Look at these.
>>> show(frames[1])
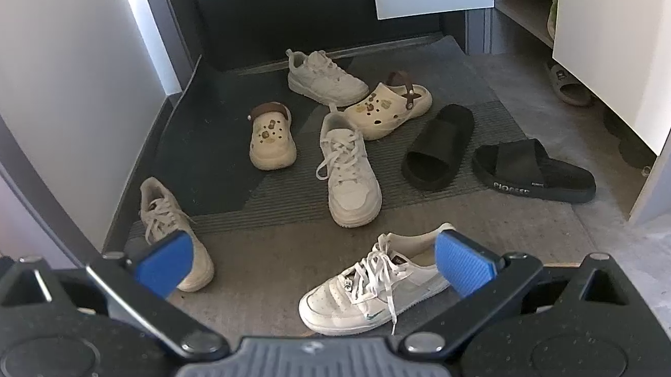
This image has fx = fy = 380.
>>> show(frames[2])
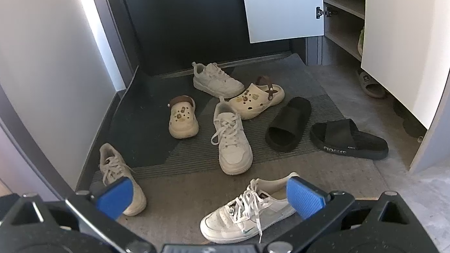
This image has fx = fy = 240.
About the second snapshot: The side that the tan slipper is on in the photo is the right.
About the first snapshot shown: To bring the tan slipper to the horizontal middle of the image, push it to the left.
